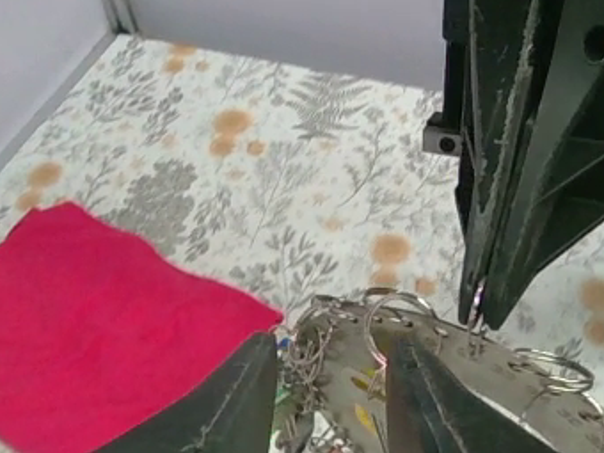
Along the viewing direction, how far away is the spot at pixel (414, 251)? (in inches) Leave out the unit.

26.8

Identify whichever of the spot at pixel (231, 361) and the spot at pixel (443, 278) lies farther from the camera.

spot at pixel (443, 278)

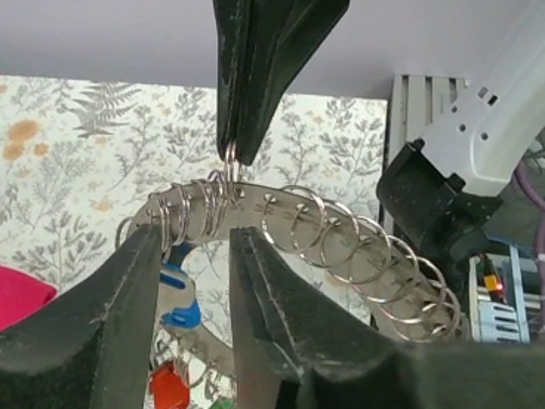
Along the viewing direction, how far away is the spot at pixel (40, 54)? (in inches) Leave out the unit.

34.0

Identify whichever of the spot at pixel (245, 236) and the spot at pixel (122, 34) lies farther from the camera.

spot at pixel (122, 34)

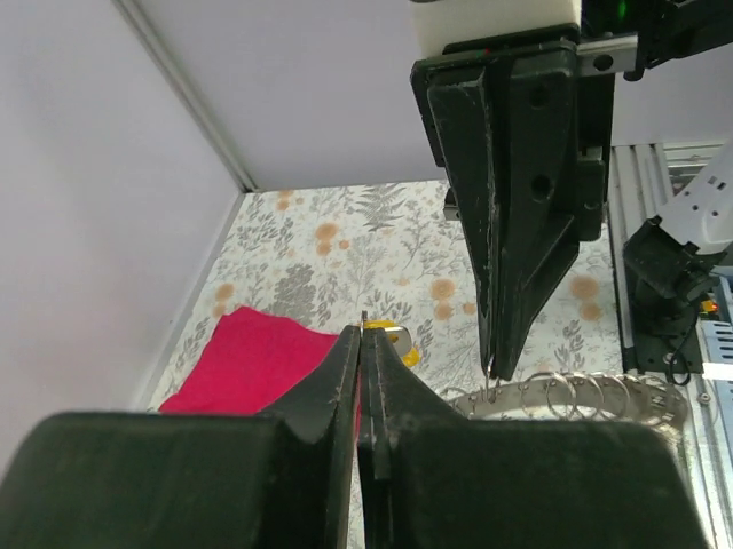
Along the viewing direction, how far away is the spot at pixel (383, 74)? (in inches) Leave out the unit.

29.1

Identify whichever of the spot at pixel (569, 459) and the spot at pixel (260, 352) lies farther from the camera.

spot at pixel (260, 352)

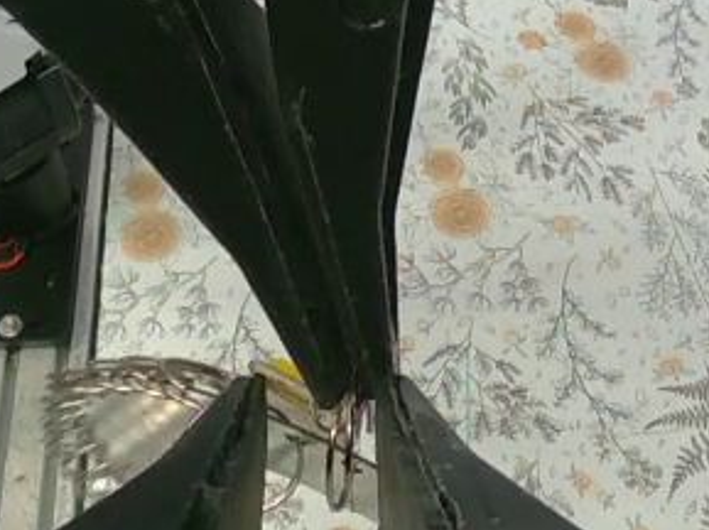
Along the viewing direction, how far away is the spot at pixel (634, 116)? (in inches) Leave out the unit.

27.1

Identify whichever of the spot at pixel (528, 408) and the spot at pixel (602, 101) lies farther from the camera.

spot at pixel (602, 101)

